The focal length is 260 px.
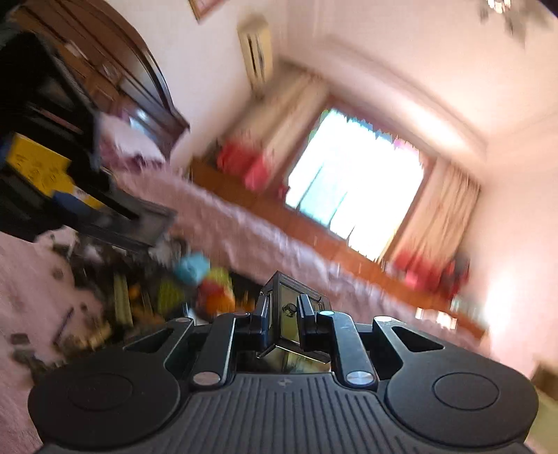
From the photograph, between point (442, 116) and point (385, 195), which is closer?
point (442, 116)

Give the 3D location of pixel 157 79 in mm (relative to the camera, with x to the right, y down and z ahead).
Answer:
(-825, -1054, 1298)

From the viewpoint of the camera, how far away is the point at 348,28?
1967mm

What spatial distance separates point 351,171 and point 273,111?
3.905 ft

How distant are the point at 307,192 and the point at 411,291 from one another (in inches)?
63.97

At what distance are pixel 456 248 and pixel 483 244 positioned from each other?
41.5 cm

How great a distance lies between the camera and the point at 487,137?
6.995ft

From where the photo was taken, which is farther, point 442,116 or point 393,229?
point 393,229

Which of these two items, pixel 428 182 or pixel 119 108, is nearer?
pixel 119 108

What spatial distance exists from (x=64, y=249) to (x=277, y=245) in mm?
549

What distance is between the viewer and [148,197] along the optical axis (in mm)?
561

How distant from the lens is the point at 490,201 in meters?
2.49

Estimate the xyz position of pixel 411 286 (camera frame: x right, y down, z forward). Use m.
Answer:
(1.301, 0.458, 2.414)

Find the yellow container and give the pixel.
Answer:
[38,168]

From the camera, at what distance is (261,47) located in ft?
6.34

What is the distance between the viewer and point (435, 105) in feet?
7.39

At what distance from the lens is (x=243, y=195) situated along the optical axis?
2.52 m

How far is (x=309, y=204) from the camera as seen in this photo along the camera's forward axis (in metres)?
3.07

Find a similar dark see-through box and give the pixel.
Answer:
(282, 296)
